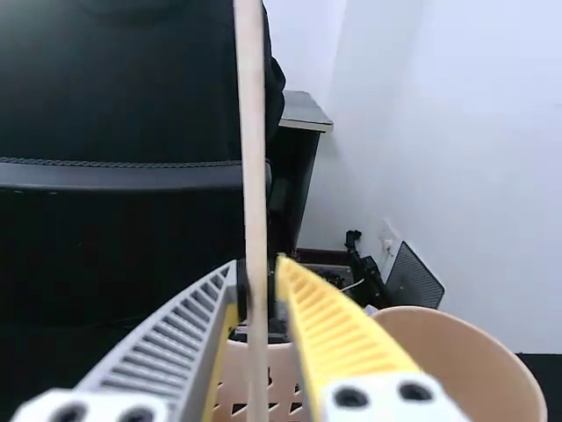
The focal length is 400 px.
distance from the spot at (421,273) to the spot at (349,63), in metres? Reply in plain English.
Answer:
Measured point to point, the spot at (421,273) and the spot at (349,63) are 0.7 meters apart.
Between the spot at (534,192) and the spot at (416,164), which is further from where the shot was taken? Reply in plain English.
Answer:
Of the two, the spot at (416,164) and the spot at (534,192), the farther is the spot at (416,164).
Camera distance of the spot at (421,273), in metres? Reply in plain English.
Answer:
The distance between the lens and the spot at (421,273) is 1.3 meters.
What depth would a depth sensor at the camera report for the spot at (349,63), in metres? Reply in plain English.
Answer:
Relative to the camera, the spot at (349,63) sits at a depth of 1.4 meters.
What distance separates the spot at (449,179) from the camera, in metres? Reply in plain English.
Answer:
The image puts the spot at (449,179) at a depth of 1.1 meters.
